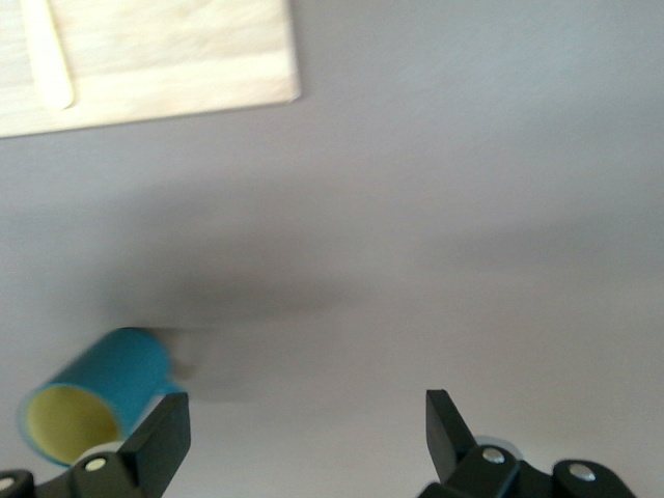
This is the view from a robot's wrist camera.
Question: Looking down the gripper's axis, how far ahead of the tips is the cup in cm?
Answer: 17.8 centimeters.

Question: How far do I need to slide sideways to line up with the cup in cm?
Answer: Left: 19.6 centimeters.

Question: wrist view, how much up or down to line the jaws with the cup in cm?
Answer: Down: 10.7 centimeters.

